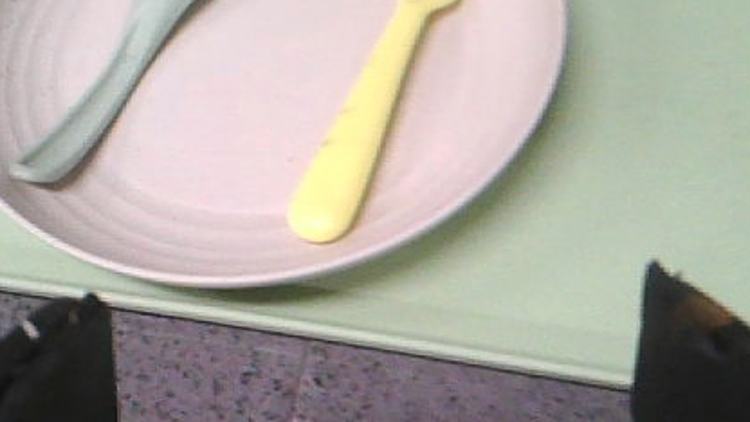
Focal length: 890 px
Compared with the fingertips, the tray at (678,150) sits off to the side by 4.3 inches right.
Measured along the approach axis, the fingertips are short of the fork at (334,183) by 6.8 inches.
Measured sideways from the fingers, the position of the fork at (334,183) is 0.4 inches left.
